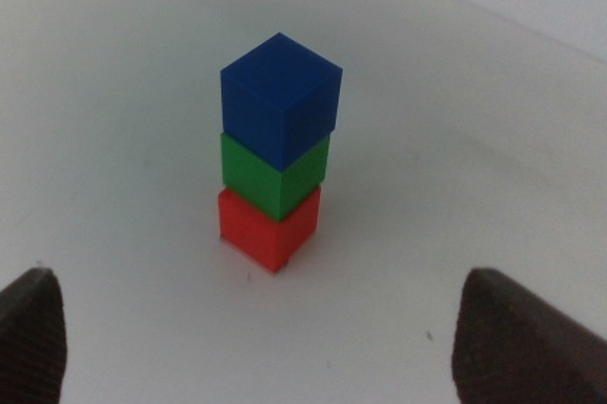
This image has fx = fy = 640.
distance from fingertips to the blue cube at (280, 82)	24.3 centimeters.
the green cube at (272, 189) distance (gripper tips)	27.0 centimeters.
